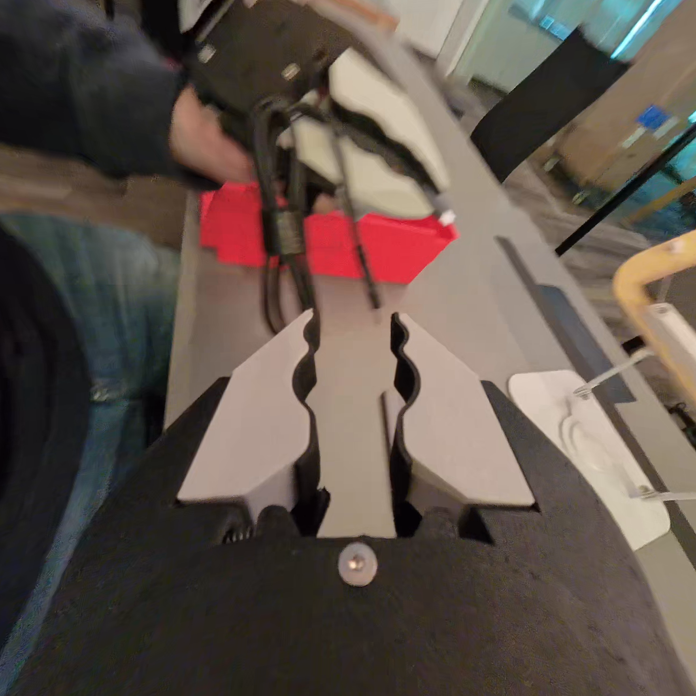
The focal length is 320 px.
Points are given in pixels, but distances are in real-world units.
What's the straight distance from point (420, 489) over to point (318, 163)?

approx. 6.6 inches

between point (291, 72) and point (397, 39) which is further from camera

point (397, 39)

From point (496, 116), how far is point (291, 72)?

approx. 56.5 inches

Identify whichever of point (496, 116) and point (318, 163) lies farther from the camera.

point (496, 116)

Camera-to-point (263, 66) range?

approx. 6.6 inches

From where the camera stands, is point (420, 489) or point (578, 687) closer?

point (578, 687)

